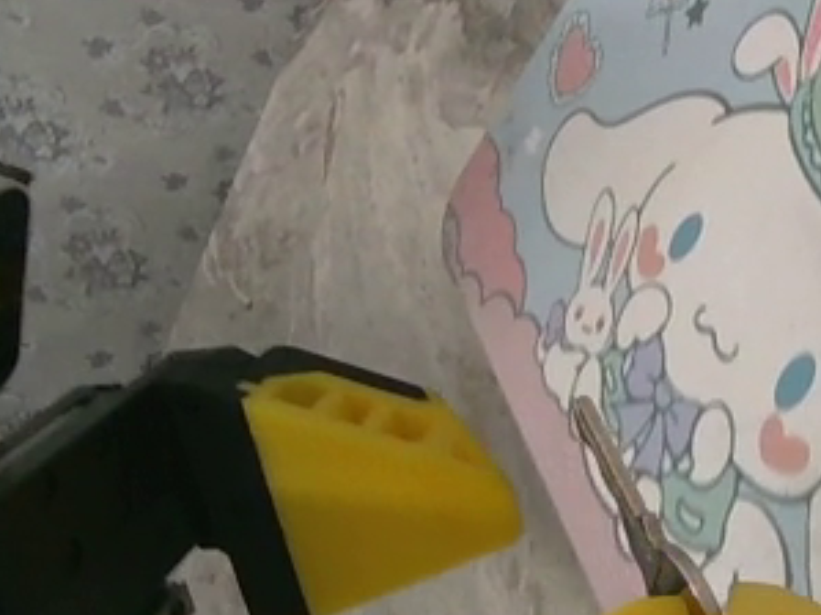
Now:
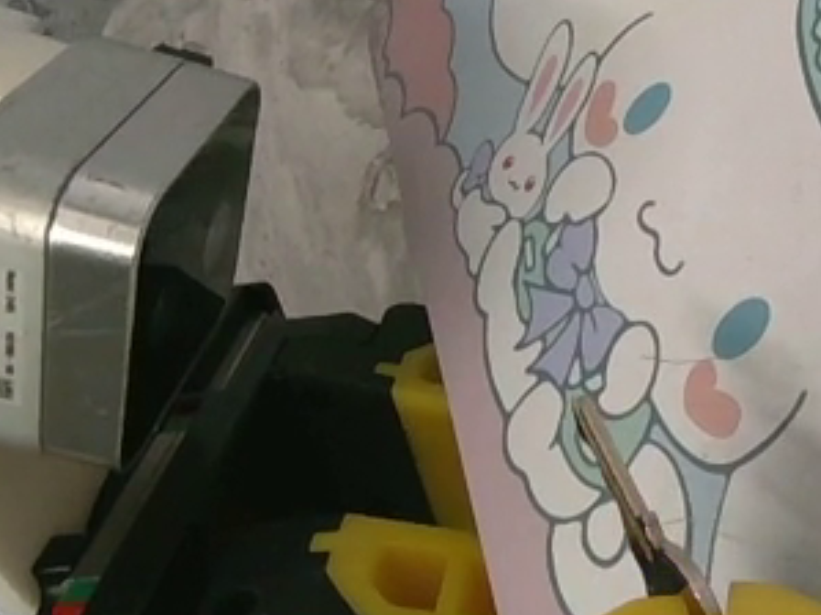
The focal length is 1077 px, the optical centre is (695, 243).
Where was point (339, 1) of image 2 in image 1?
[484, 48]
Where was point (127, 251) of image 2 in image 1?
moved
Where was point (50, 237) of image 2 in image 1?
moved
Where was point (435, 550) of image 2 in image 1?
moved
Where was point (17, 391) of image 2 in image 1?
moved
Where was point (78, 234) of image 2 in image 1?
moved
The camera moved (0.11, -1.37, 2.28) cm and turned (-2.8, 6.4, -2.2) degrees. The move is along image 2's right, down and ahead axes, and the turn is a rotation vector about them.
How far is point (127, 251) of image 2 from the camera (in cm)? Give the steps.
Same point in image 1: it moved, so can't triangulate
Depth by eye ~ 11.1 cm
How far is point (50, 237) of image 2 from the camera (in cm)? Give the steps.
Same point in image 1: it moved, so can't triangulate
Depth by eye ~ 10.9 cm
